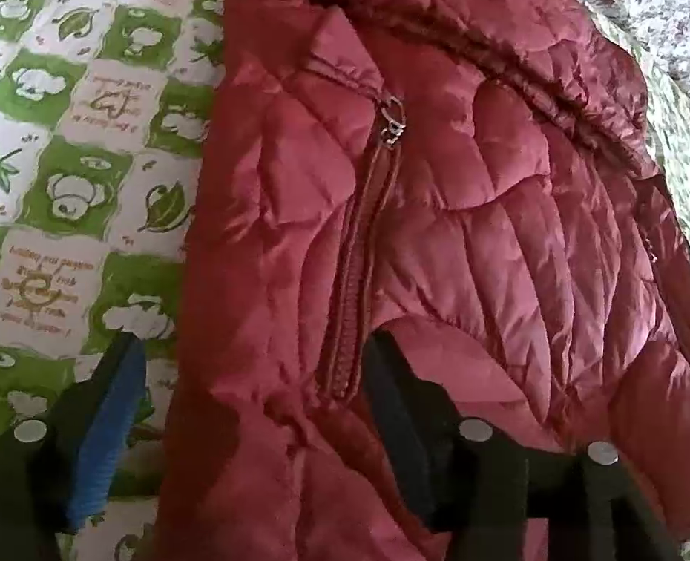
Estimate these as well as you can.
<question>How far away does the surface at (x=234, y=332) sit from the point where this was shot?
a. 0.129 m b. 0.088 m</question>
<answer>a. 0.129 m</answer>
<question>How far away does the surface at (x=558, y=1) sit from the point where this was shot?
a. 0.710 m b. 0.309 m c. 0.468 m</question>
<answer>b. 0.309 m</answer>
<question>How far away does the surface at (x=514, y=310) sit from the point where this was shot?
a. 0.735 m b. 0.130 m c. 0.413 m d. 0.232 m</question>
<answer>d. 0.232 m</answer>
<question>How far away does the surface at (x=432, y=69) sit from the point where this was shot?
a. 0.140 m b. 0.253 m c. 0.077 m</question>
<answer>b. 0.253 m</answer>
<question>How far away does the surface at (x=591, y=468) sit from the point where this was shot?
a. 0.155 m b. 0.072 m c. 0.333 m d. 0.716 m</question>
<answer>b. 0.072 m</answer>
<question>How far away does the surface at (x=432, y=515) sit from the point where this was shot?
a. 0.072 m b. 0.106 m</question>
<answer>a. 0.072 m</answer>
